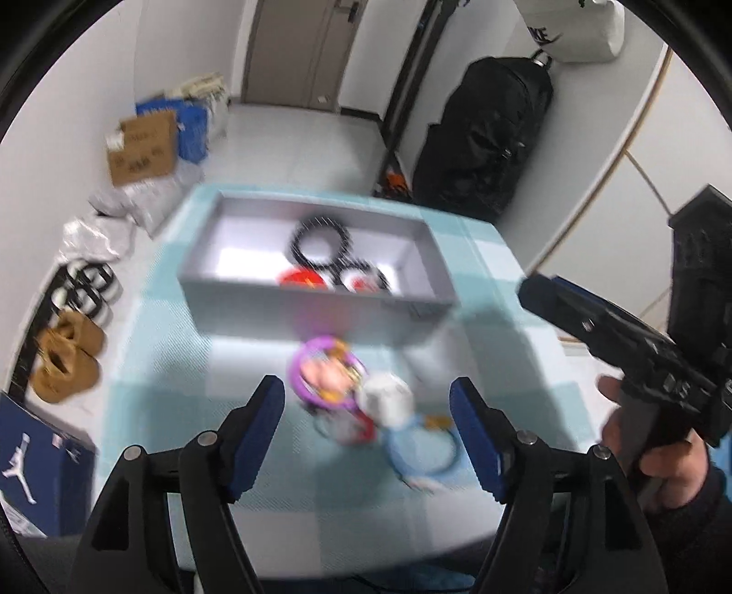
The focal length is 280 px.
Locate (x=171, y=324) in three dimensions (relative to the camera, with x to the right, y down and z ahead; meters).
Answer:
(-0.148, 0.010, 0.178)

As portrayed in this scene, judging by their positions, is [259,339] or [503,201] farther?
[503,201]

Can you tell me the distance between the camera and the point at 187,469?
55 millimetres

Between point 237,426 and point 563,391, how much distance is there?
0.992 feet

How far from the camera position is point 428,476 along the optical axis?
15.5 centimetres

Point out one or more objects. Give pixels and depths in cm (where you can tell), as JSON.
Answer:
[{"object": "blue ring", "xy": [419, 452]}, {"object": "grey box", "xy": [314, 309], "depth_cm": 17.1}, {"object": "white round badge", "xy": [385, 400], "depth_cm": 18.1}]

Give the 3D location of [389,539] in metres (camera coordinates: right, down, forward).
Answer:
(0.015, 0.140, 0.131)

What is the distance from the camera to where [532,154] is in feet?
1.461

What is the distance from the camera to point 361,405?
0.570 feet

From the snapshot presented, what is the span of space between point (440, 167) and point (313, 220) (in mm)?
428

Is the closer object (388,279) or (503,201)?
(388,279)

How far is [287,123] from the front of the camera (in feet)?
5.194

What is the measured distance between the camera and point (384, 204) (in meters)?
0.360

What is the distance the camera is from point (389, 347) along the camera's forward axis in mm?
220

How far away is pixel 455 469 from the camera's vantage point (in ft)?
0.538

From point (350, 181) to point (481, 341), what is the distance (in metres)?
1.180

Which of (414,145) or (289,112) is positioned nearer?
(414,145)

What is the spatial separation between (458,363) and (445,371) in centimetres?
1.7
